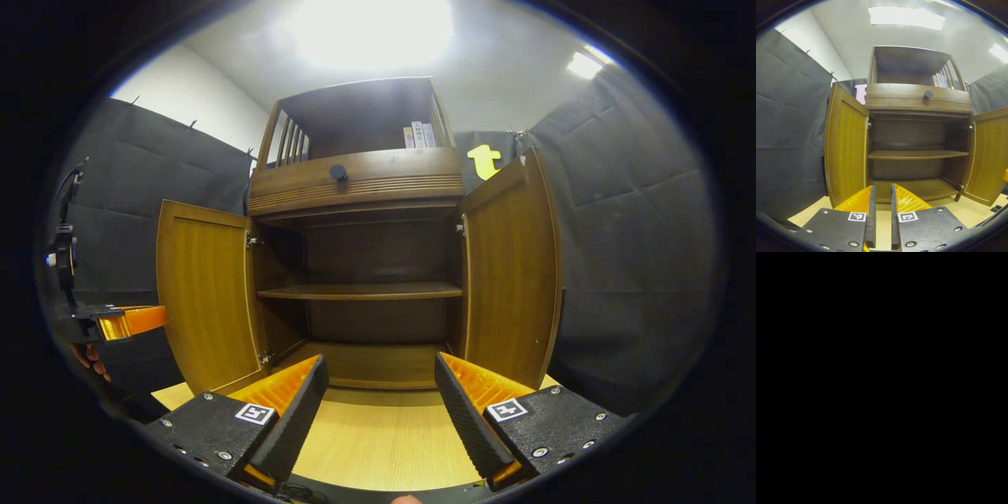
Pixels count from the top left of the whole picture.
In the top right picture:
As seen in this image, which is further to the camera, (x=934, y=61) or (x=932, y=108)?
(x=934, y=61)

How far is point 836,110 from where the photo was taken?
300 mm

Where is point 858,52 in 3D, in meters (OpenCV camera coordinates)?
(-0.556, -2.069, 2.160)

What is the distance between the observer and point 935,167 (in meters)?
0.84

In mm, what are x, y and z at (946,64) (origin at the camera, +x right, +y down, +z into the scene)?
(601, -659, 764)

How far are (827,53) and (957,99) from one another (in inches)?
97.97

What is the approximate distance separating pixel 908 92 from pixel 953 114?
29.6 cm

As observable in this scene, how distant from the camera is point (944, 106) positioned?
21.22 inches

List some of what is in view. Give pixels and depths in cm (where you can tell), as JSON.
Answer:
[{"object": "pale wooden counter", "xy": [971, 211]}, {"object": "dark round knob", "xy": [928, 94], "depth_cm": 52.0}, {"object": "shoe cabinet", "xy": [917, 139], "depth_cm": 88.6}]

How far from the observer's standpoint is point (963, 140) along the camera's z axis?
1.879ft

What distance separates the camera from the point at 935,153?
591 millimetres

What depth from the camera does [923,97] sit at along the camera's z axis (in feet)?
1.84

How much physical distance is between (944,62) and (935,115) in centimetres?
71.5

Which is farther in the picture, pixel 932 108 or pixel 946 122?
pixel 946 122

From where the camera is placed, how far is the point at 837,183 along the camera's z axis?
28.9cm

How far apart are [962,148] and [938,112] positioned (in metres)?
0.32

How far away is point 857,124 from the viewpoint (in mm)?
487

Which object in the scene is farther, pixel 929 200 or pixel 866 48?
pixel 866 48
